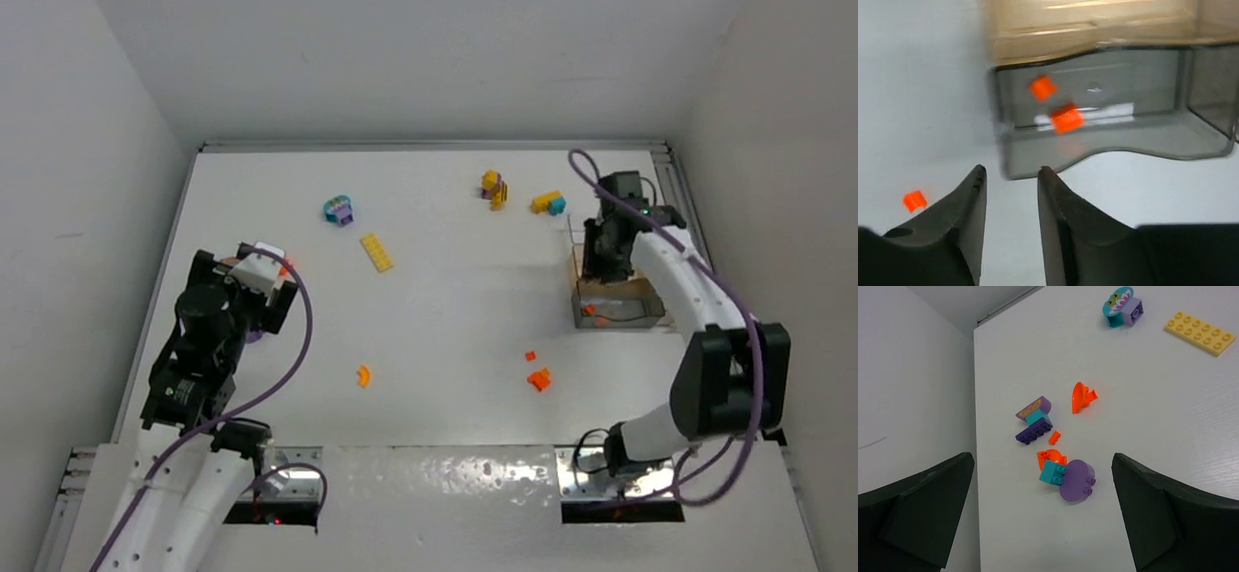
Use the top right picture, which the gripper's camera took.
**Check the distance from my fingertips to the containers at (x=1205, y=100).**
176 millimetres in a straight line.

